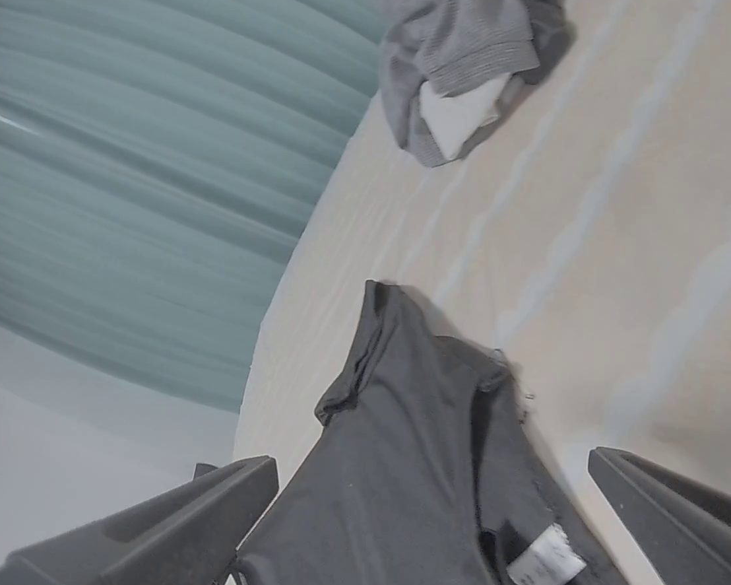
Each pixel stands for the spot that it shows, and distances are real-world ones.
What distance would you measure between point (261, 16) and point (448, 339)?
1.590 metres

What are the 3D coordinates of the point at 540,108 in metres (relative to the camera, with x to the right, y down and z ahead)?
(0.123, -0.134, 0.208)

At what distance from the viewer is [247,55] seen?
126.4 centimetres

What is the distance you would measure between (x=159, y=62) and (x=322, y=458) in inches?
67.44

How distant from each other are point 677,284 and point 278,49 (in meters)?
1.619

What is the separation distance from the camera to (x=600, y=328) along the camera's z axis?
0.400ft

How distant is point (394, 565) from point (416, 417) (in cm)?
9.9

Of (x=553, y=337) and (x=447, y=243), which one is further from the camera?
(x=447, y=243)

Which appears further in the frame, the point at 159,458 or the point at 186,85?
the point at 159,458

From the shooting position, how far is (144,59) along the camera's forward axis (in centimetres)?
122.0

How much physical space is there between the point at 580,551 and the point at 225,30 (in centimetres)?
175.9

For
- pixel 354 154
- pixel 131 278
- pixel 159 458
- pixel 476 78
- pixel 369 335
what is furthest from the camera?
pixel 159 458

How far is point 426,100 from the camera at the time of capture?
301 mm

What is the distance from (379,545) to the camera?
0.205m

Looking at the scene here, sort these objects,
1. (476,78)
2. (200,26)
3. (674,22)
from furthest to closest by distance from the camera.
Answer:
(200,26) > (476,78) > (674,22)

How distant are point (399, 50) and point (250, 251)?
1630 mm

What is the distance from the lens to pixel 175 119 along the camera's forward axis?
4.598ft

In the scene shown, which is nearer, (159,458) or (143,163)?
(143,163)

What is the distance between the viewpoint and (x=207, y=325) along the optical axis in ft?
6.904

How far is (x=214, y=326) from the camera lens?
2113mm

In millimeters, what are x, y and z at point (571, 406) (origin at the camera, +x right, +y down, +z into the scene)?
(85, 49, 123)

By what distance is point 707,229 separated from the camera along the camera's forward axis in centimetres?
8.6

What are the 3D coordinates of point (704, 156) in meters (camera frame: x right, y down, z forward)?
(0.135, -0.056, 0.091)
